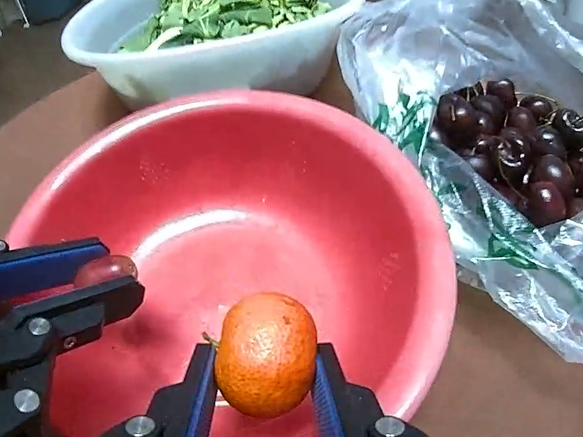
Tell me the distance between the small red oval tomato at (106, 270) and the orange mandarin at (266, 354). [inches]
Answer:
3.1 in.
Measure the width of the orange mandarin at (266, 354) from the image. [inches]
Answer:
1.2 in.
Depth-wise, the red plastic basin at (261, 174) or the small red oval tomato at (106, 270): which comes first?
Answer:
The small red oval tomato.
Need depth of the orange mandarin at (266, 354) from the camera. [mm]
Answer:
104 mm.
